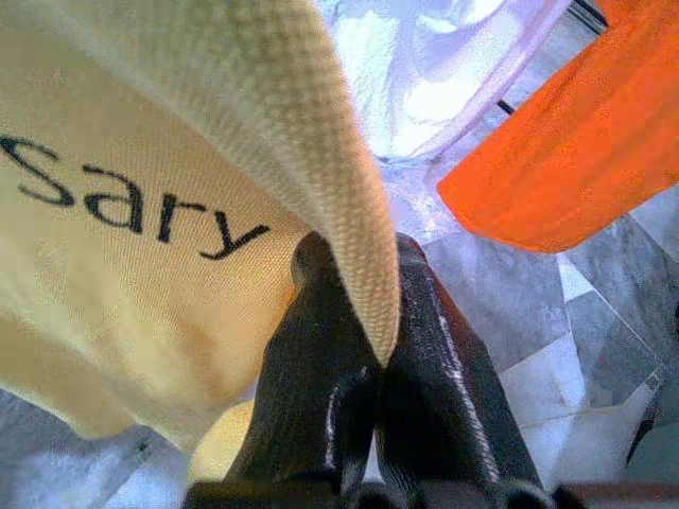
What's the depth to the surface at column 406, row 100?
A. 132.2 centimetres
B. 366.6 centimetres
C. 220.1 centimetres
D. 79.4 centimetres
D. 79.4 centimetres

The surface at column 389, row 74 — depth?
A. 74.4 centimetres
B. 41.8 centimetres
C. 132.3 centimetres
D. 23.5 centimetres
A. 74.4 centimetres

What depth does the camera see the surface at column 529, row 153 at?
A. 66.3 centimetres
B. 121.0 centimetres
A. 66.3 centimetres

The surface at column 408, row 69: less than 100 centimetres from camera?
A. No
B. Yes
B. Yes

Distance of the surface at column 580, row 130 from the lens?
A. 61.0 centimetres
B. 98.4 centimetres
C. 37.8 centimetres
A. 61.0 centimetres

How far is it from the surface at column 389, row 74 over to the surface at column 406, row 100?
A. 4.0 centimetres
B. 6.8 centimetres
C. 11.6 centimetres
B. 6.8 centimetres

